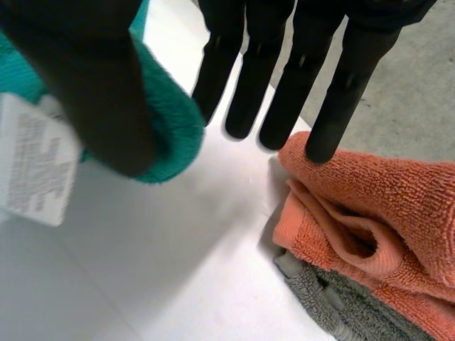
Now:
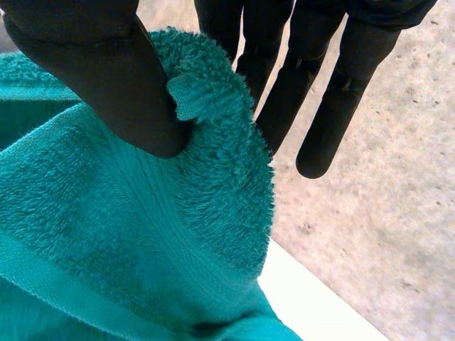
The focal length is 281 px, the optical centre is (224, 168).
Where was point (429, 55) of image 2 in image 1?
out of view
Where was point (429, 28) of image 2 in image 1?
out of view
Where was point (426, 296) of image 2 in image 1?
[375, 111]
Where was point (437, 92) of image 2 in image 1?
out of view
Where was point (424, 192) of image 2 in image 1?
out of view
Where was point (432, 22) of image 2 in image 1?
out of view
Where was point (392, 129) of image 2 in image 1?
out of view
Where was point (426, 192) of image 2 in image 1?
out of view
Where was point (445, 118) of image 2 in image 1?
out of view
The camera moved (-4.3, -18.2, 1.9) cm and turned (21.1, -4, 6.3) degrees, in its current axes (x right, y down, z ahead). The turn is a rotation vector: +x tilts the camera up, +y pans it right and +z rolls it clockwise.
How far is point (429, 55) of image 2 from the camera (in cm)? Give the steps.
Match in image 1: out of view, so can't triangulate
Depth ≈ 48.7 cm
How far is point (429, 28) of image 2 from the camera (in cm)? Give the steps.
Match in image 1: out of view, so can't triangulate
Depth ≈ 48.5 cm
